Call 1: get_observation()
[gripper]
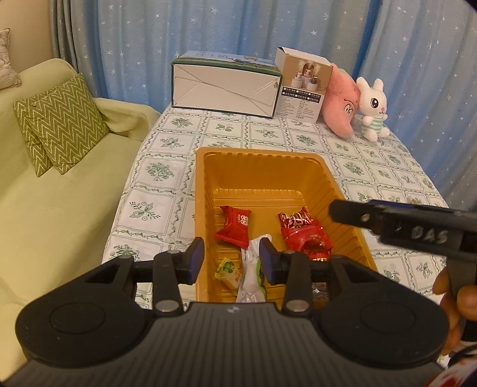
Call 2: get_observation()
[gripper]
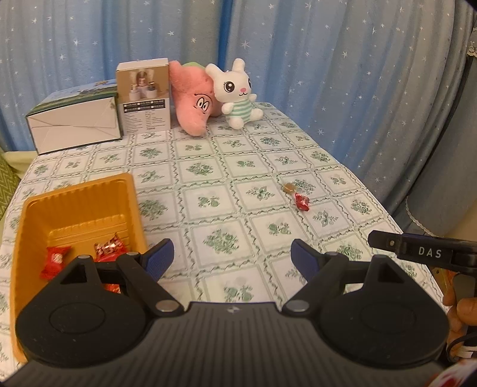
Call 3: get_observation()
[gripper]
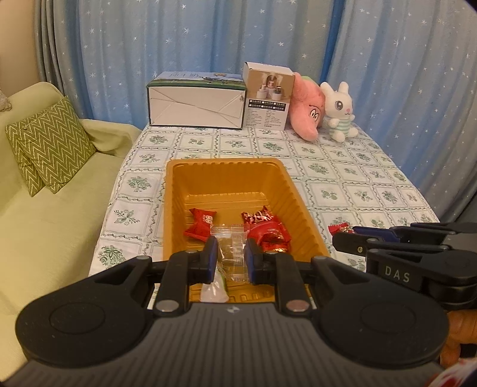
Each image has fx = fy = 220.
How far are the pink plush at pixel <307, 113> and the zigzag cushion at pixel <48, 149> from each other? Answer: 1.101 m
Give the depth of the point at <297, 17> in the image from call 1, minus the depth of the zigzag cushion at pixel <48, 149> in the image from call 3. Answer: -0.151 m
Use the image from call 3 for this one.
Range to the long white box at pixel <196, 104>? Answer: 0.584 m
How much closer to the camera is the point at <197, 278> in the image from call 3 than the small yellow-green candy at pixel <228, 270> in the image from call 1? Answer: 0.155 m
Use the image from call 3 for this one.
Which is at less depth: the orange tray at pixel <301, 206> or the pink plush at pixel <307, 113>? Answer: The orange tray
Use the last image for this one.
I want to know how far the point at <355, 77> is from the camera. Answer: 0.705 m
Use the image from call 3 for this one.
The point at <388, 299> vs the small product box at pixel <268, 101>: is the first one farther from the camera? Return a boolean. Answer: False
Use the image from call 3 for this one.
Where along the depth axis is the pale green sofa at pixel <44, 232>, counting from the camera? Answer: 0.648 m
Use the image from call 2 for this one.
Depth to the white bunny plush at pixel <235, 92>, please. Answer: 0.544 m
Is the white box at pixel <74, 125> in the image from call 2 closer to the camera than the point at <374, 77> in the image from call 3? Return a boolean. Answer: True
